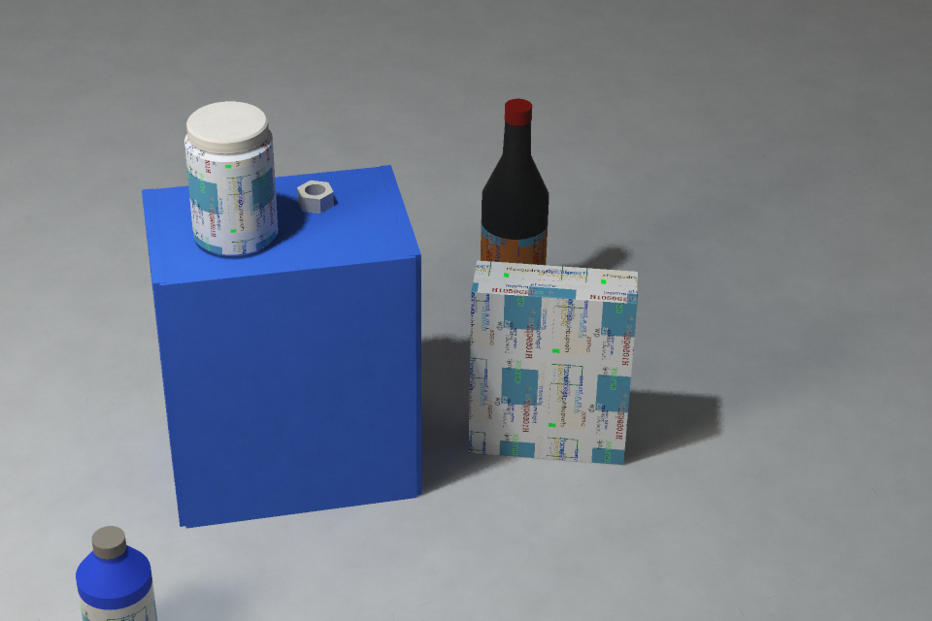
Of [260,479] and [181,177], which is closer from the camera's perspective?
[260,479]

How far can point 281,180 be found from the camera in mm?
1809

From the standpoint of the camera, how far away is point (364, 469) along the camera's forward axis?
184.4 centimetres

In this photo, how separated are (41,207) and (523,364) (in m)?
0.791

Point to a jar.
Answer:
(231,179)

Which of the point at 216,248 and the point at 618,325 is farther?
the point at 618,325

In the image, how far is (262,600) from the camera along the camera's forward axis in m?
1.759

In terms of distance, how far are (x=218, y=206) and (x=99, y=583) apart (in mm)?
362

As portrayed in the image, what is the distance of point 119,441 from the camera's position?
76.79 inches

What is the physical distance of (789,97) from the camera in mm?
2584

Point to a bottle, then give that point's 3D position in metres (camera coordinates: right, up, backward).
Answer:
[115,580], at (-0.318, -0.245, -1.621)

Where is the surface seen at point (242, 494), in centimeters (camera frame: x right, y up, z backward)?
(-22.9, -18.8, -182.9)

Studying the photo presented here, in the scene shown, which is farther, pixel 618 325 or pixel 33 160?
pixel 33 160

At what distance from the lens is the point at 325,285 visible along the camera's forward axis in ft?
5.573

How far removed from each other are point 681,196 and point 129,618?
103.2 cm

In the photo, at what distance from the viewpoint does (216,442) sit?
1783 mm

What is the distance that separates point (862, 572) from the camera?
5.908ft

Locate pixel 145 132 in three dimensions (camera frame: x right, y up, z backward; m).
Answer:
(-0.445, 0.247, -2.481)

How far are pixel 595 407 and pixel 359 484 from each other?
0.261 m
